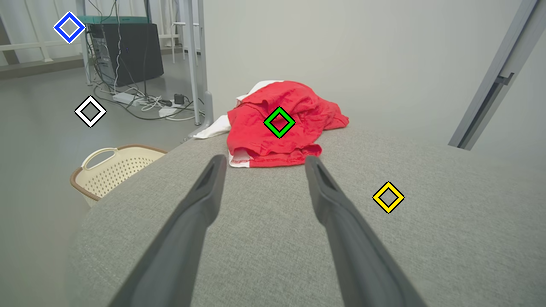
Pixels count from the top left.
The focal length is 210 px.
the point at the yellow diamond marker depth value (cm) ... 26.1
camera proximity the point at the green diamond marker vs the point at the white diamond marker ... point at the green diamond marker
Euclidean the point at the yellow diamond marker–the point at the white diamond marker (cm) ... 187.7
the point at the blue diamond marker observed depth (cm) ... 184.0
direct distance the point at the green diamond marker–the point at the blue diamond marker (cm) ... 264.7
